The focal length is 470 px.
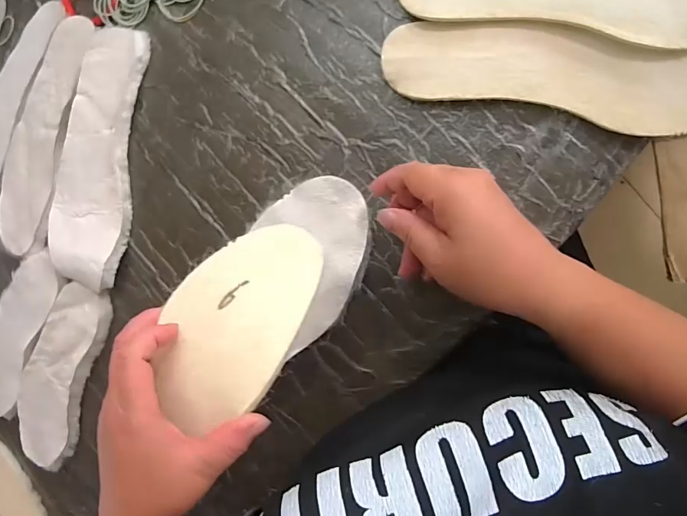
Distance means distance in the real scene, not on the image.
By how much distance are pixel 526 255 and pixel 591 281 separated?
0.147 feet

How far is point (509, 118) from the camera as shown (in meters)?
0.335

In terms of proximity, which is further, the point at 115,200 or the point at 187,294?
the point at 115,200

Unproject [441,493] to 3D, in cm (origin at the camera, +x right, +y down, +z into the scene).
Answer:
(5.5, 12.7, 22.9)

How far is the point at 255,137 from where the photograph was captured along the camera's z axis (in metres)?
0.387

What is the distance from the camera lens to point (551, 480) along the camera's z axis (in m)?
0.202

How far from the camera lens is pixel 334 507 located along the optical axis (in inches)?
9.50

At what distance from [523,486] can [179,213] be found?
0.350m

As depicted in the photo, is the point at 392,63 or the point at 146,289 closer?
the point at 392,63

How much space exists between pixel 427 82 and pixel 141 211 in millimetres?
283

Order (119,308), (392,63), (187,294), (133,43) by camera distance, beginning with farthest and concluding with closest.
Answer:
1. (119,308)
2. (133,43)
3. (392,63)
4. (187,294)

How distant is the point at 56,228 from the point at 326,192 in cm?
28.5

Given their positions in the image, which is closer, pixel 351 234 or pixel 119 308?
pixel 351 234

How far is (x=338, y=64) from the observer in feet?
1.193

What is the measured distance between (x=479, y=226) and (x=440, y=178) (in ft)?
0.130

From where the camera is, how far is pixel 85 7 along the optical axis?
42.3 cm

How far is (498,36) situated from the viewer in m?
0.319

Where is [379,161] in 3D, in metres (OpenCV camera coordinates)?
(0.029, -0.076, 0.364)

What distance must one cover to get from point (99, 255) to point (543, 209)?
0.389 metres

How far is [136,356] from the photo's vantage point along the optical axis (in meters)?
0.252

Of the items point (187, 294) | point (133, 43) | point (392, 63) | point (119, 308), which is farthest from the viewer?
point (119, 308)

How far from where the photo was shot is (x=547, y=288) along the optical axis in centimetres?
25.0

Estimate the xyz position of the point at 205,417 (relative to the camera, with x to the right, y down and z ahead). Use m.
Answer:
(-0.084, 0.099, 0.273)
